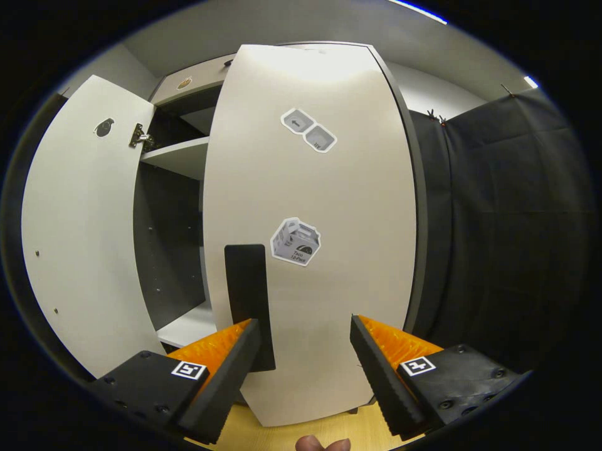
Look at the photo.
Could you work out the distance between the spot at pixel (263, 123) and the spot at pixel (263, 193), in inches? Around 4.3 inches, point to point.
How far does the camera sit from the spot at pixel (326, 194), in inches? I'd estimate 9.0 inches.
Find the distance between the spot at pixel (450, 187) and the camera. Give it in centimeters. The depth is 84.3 centimeters.
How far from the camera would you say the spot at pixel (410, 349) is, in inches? Maybe 3.0 inches.
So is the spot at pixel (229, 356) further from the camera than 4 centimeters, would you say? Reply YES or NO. YES.
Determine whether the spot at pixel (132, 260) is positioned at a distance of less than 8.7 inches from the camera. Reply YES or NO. NO.
